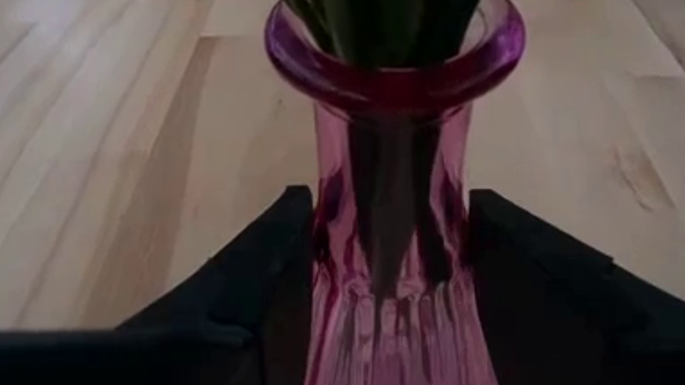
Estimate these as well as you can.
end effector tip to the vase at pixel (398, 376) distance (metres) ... 0.030
